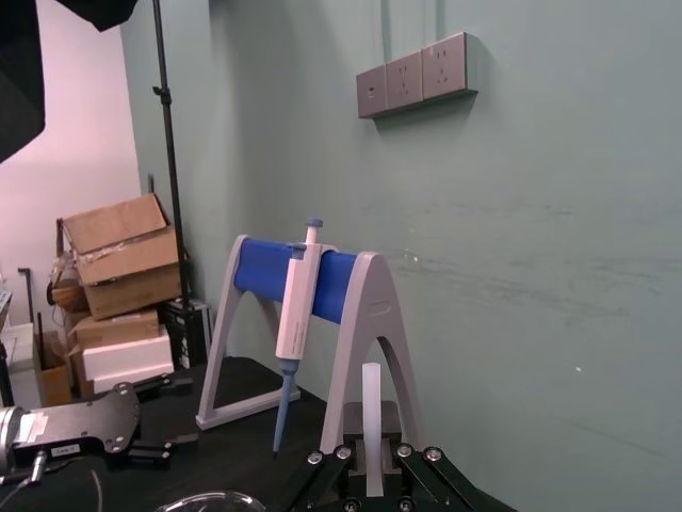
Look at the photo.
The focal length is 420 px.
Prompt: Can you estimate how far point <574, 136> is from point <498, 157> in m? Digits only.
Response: 0.118

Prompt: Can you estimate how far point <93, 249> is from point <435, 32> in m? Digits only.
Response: 1.468

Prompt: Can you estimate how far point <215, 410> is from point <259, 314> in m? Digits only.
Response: 0.842

